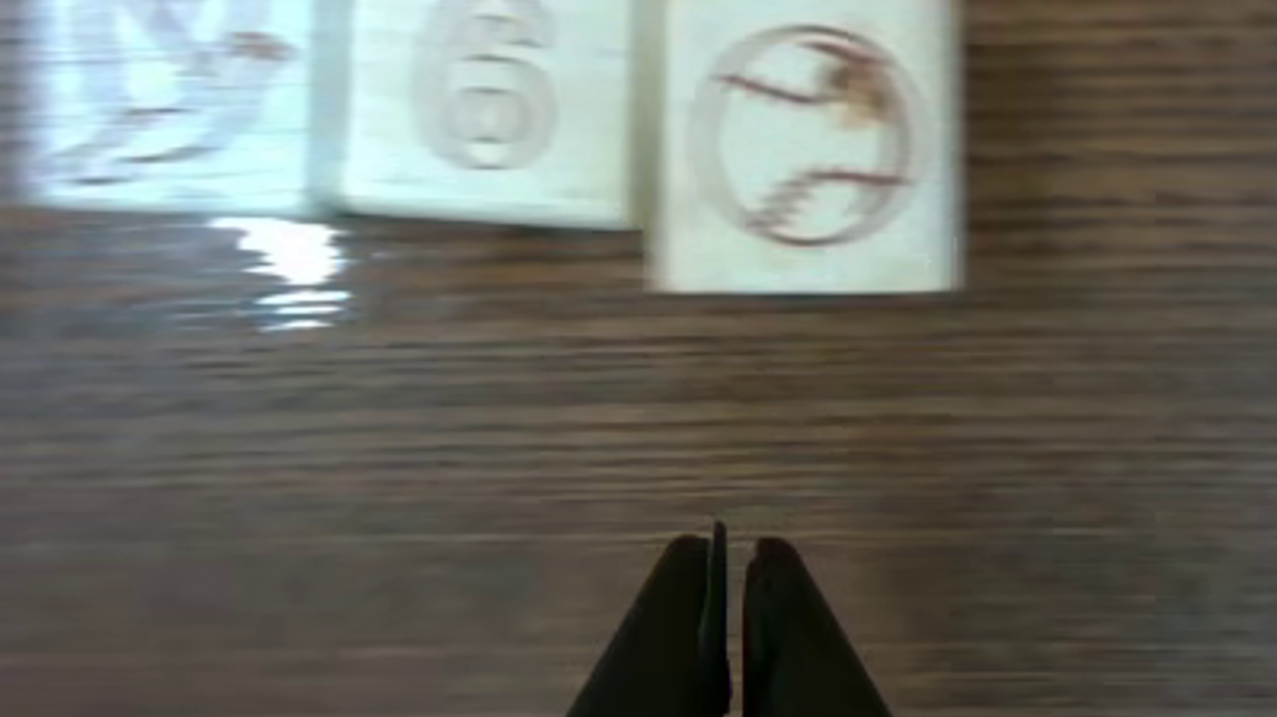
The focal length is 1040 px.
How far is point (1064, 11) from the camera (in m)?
0.129
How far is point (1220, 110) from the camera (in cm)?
12.9
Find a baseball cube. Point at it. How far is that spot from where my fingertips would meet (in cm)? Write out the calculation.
Where the fingertips would meet: pixel (733, 589), depth ≈ 9.5 cm
Baseball cube: pixel (814, 62), depth ≈ 10.0 cm
Forward = object depth - fingertip depth = 10.0 - 9.5 = 0.5 cm
Right of the fingertips ≈ 0.8 cm
Down from the fingertips ≈ -4.9 cm
Total distance = √(forward² + right² + down²) = √(0.5² + 0.8² + (-4.9)²) = 5.0 cm
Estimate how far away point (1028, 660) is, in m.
0.131
